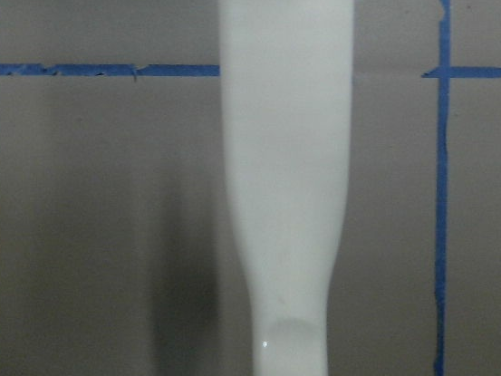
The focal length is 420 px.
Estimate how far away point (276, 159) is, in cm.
12.7
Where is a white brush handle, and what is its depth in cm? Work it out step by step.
Position in the image: (284, 13)
Edges: (226, 180), (347, 180)
Size in pixels = 347 - 226 = 121 px
True size ~ 3.9 cm
Depth = focal length * true size / size in pixels = 420 * 3.9 / 121 = 13.5 cm
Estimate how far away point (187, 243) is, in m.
0.36
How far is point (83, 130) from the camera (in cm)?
36.0
